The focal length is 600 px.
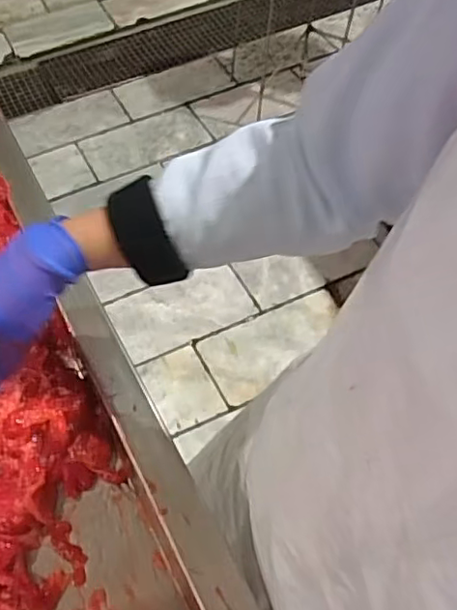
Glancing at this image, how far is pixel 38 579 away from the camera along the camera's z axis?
478mm

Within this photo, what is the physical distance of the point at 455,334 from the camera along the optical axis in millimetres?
214

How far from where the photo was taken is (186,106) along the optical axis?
1.928m

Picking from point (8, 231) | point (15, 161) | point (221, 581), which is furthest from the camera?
point (15, 161)

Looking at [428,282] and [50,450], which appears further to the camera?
[50,450]

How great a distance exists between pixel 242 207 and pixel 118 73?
72.69 inches

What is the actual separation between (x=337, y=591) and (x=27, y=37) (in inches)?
86.11

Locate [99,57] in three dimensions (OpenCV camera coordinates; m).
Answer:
(-0.459, -0.883, 2.094)

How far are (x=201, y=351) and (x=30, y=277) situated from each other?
111.2 cm

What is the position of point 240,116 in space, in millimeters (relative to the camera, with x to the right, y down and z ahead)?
(29, -604, 1958)

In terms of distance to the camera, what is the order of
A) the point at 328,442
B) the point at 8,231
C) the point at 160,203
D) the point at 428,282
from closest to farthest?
the point at 428,282 → the point at 328,442 → the point at 160,203 → the point at 8,231

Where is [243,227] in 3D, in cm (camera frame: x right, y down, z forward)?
(0.9, -5.3, 41.8)

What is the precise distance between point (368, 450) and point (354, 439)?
0.016 m

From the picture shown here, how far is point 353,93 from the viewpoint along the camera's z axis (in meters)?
0.351

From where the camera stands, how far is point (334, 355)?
1.004ft

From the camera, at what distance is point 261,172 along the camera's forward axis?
0.402 m

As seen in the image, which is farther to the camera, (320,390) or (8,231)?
(8,231)

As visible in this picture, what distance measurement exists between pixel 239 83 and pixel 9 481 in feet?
5.876

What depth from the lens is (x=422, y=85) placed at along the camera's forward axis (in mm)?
296

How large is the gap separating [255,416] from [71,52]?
1888 mm

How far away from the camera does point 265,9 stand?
2.210 m

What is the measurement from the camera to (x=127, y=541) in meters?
0.499

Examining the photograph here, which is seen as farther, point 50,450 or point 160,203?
point 50,450
